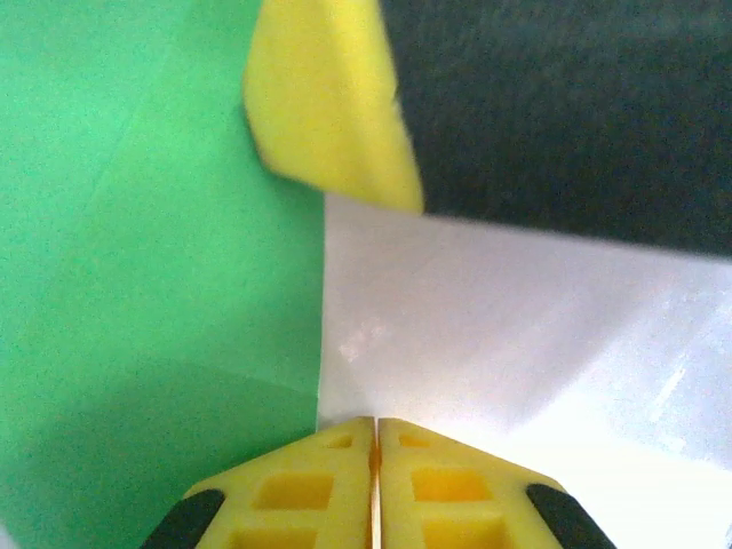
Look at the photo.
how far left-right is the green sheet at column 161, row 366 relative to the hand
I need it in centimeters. Left 3.5 centimeters.
